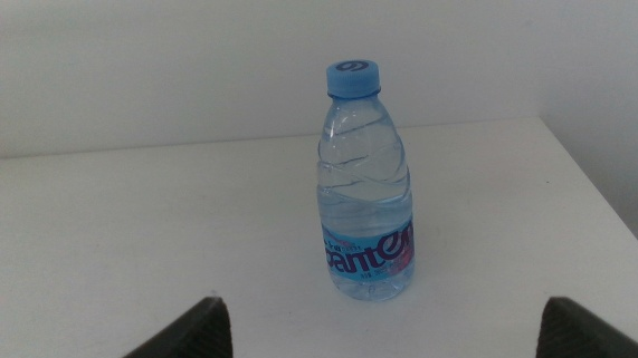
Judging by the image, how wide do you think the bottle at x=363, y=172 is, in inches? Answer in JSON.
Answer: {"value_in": 2.4}
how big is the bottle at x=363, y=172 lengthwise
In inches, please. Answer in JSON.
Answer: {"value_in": 6.5}
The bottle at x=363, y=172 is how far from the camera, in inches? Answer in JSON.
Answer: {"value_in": 12.4}
